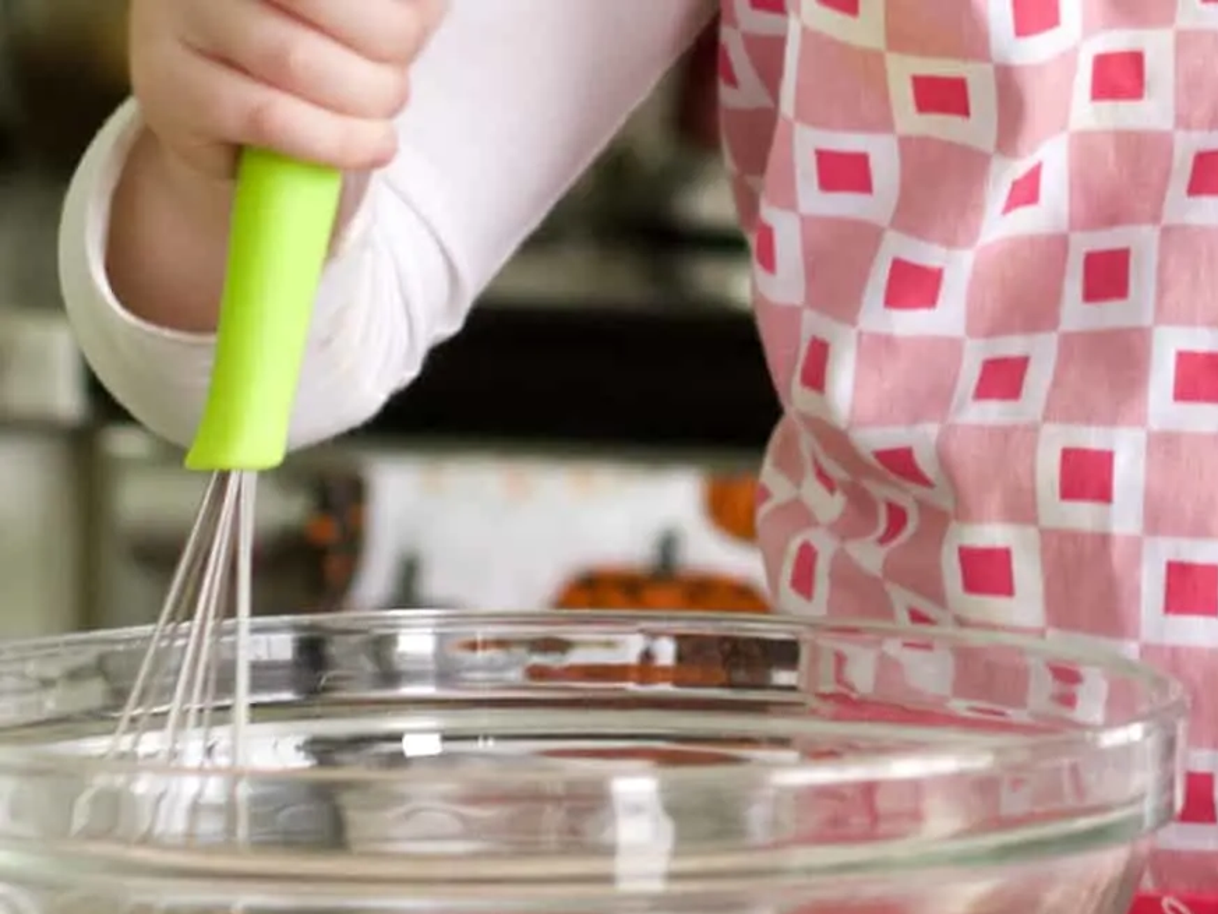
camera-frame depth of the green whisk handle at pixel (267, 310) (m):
0.680
